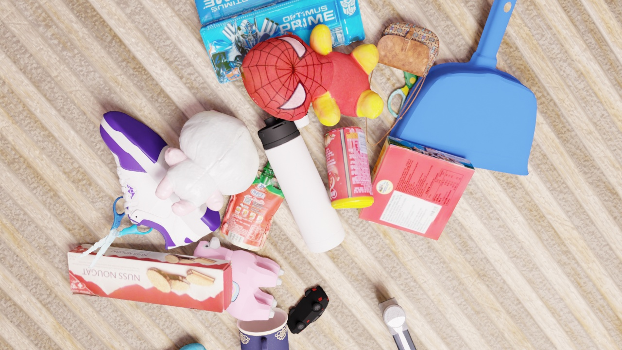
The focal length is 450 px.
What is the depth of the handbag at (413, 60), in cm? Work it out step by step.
Edge pixels: (432, 31), (375, 145)
Actual size ≈ 20.0 cm
Size in pixels = √((432 - 375)² + (145 - 31)²) = 127 px
Distance from the camera = focal length × actual size / size in pixels = 450 × 20.0 / 127 = 70.9 cm
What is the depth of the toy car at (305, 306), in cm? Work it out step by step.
Edge pixels: (324, 290), (289, 330)
Actual size ≈ 9.1 cm
Size in pixels = √((324 - 289)² + (330 - 290)²) = 53 px
Distance from the camera = focal length × actual size / size in pixels = 450 × 9.1 / 53 = 77.3 cm
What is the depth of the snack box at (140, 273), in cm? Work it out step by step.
Edge pixels: (67, 267), (233, 287)
Actual size ≈ 26.8 cm
Size in pixels = √((233 - 67)² + (287 - 267)²) = 167 px
Distance from the camera = focal length × actual size / size in pixels = 450 × 26.8 / 167 = 72.2 cm
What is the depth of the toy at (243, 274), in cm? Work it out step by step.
Edge pixels: (194, 250), (280, 285)
Actual size ≈ 15.6 cm
Size in pixels = √((280 - 194)² + (285 - 250)²) = 93 px
Distance from the camera = focal length × actual size / size in pixels = 450 × 15.6 / 93 = 75.5 cm
